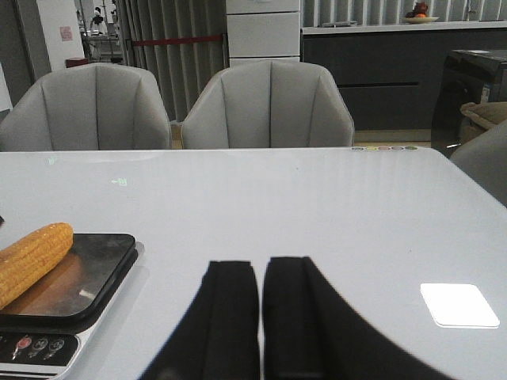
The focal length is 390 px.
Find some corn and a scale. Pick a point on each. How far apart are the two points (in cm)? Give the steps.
Corn: at (32, 260), depth ≈ 37.5 cm
Scale: at (80, 286), depth ≈ 37.9 cm
Difference in the image plane ≈ 5.1 cm
Depth difference = 37.9 - 37.5 = 0.4 cm
Total distance = sqrt(difference in the image plane^2 + depth difference^2) = sqrt(5.1^2 + 0.4^2) = 5.1 cm
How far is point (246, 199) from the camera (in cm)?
63.7
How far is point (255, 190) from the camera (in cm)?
67.4
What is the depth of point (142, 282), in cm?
44.1
